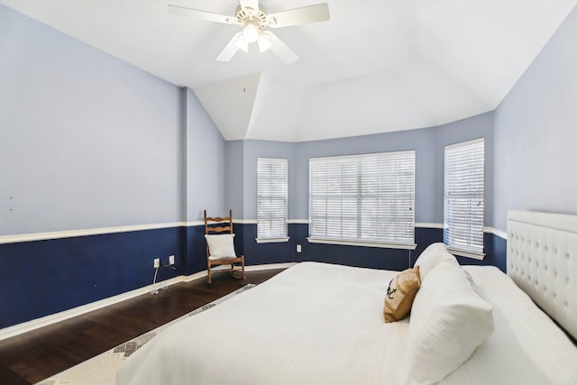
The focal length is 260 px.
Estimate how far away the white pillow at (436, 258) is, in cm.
179.8
